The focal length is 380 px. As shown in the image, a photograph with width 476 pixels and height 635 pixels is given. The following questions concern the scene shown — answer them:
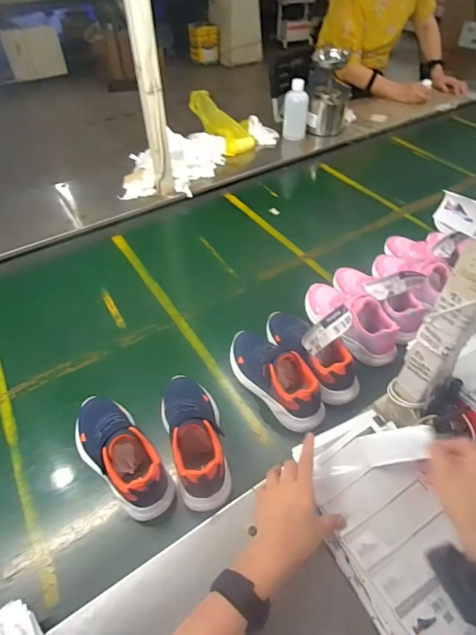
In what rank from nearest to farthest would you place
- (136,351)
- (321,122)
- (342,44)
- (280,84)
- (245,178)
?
(136,351) → (245,178) → (321,122) → (342,44) → (280,84)

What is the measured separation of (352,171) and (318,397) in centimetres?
106.6

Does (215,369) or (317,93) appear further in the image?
(317,93)

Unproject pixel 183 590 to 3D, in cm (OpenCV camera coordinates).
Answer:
(-6.5, 32.9, 46.3)

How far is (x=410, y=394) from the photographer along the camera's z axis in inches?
21.62

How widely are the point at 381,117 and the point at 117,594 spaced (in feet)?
5.15

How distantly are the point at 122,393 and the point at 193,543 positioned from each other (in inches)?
15.62

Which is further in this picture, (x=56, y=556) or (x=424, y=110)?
(x=424, y=110)

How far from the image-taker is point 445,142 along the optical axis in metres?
1.57

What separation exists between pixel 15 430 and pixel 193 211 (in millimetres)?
706

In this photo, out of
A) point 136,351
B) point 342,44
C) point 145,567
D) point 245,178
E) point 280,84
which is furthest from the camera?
point 280,84

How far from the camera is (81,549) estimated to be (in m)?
0.53

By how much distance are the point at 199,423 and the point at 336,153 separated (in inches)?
46.27

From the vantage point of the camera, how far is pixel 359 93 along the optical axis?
5.098 feet

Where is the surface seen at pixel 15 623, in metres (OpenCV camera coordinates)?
(-0.252, 0.346, 0.435)

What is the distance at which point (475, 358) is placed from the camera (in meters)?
0.56

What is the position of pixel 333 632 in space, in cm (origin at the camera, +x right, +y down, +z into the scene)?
(11.3, 37.3, 45.6)

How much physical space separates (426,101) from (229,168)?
2.978 feet

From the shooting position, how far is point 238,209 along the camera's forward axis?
1094 millimetres

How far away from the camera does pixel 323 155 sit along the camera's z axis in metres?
1.38

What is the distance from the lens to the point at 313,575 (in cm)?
49.3

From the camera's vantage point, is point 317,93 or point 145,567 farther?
point 317,93

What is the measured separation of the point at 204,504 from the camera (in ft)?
1.75
